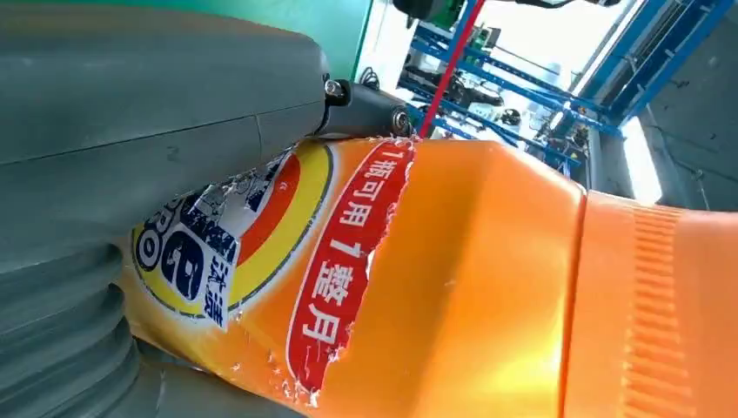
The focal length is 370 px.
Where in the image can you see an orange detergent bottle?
[453, 288]

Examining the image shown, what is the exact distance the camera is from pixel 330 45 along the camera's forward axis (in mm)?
713
